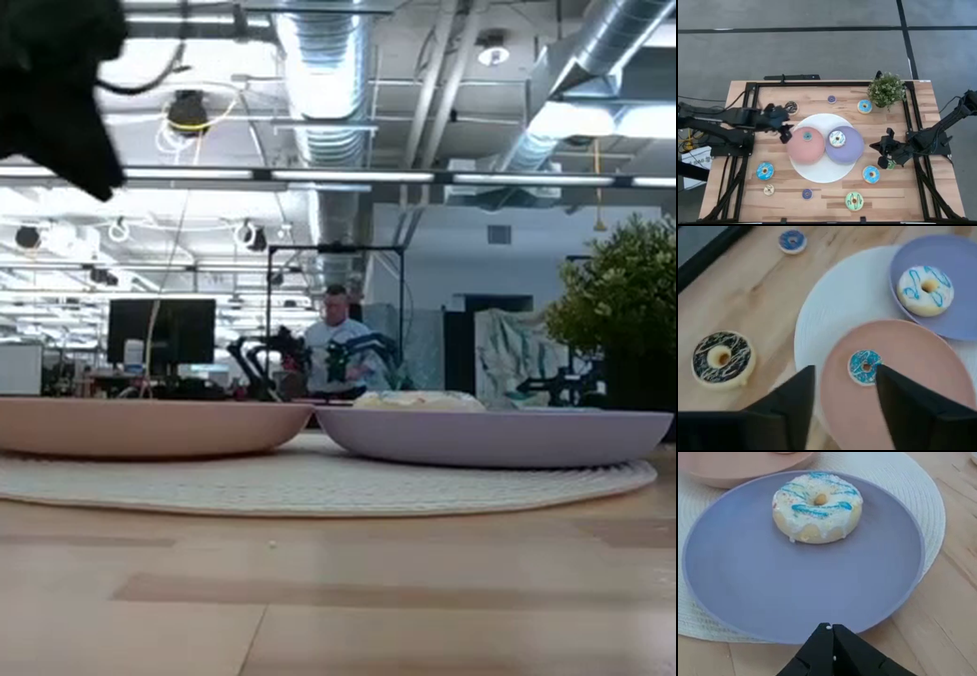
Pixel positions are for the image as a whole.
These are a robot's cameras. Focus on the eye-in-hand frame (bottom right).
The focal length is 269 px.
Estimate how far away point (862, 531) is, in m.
0.25
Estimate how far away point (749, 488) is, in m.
0.27
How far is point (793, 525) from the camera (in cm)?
22.7
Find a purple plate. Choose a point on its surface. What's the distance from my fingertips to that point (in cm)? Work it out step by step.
Where the fingertips would meet: at (831, 633), depth: about 10.9 cm
Purple plate: at (787, 579), depth: about 22.1 cm
Ahead = object depth - fingertip depth = 22.1 - 10.9 = 11.2 cm
Right of the fingertips: about -2.5 cm
Down from the fingertips: about -2.6 cm
Distance = sqrt(ahead^2 + right^2 + down^2) = sqrt(11.2^2 + (-2.5)^2 + (-2.6)^2) = 11.8 cm
